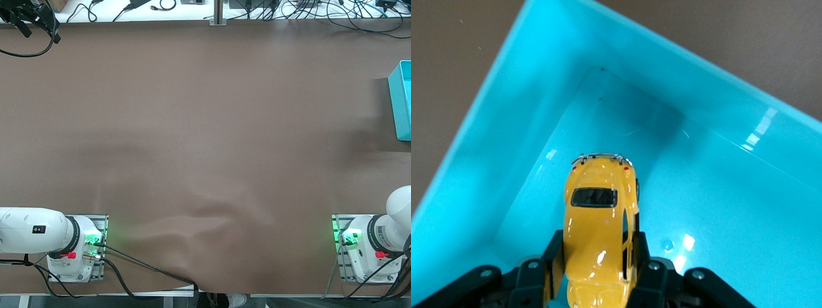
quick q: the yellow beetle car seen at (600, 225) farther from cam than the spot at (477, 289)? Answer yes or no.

yes

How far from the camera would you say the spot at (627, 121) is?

23.0 centimeters

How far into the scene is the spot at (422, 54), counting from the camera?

27.4 centimeters

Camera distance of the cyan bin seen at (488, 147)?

17.3 centimeters

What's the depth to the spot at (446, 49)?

26.9 centimeters

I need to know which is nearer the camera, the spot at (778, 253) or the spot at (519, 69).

the spot at (519, 69)

